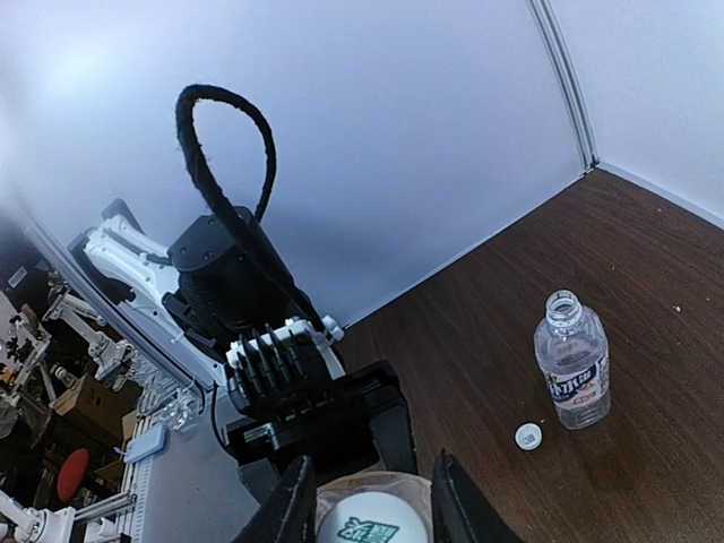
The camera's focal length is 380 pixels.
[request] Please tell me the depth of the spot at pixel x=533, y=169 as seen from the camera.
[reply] Roughly 72.2 cm.
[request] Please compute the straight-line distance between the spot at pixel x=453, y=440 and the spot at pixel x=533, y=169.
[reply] ~55.6 cm
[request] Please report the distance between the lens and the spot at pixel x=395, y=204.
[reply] It's 68.7 cm away.
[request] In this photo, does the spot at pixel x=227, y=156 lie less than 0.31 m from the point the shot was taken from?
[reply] no
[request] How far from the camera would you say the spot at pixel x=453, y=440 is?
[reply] 44.5 cm.
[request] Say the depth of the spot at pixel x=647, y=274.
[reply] I'd say 44.8 cm.
